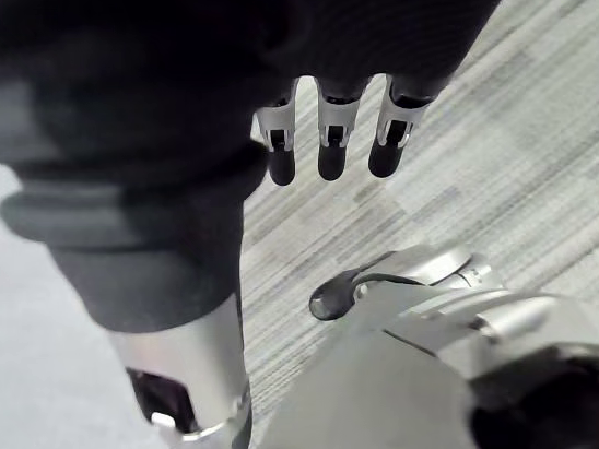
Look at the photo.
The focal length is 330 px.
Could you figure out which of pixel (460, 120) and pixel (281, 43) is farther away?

pixel (460, 120)

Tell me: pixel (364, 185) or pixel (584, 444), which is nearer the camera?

pixel (584, 444)

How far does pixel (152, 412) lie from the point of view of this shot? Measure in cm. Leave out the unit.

8.6

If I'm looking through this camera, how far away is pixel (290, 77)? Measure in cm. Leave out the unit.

7.0

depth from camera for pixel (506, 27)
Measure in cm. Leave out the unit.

57.6

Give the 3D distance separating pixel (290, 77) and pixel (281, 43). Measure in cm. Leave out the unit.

1.1

